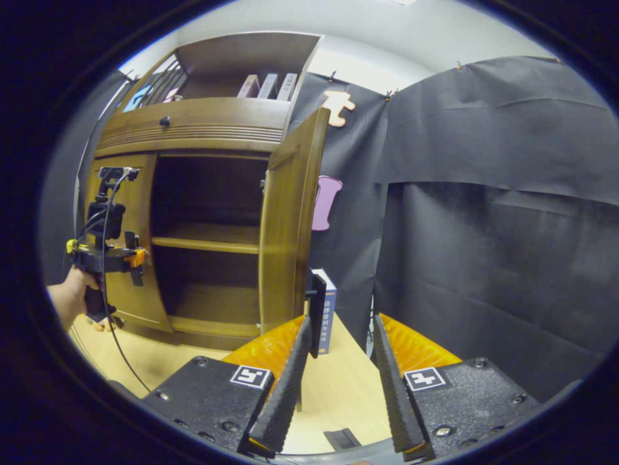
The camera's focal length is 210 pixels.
Question: Does point <368, 132> lie farther from the camera than the blue book at <328, 310>? (Y/N)
Answer: Y

Question: Seen from the camera, which is farther off, point <285, 373> or point <334, 83>? Tell me briefly.
Answer: Point <334, 83>, by depth.

Question: Where along the depth axis is point <435, 327>, counting from the camera? Tell me briefly.
Answer: Somewhere near 0.564m.

Question: Give me the range from the camera to point <201, 150>. Tell me briefly.
Answer: 0.365m, roughly.

Question: what depth is point <479, 175> at
Answer in a sentence.
Answer: It's 0.444m away.

Question: How far is the blue book at <328, 310> to point <201, 150>? Answer in a sentence.
Answer: It comes to 0.536m.

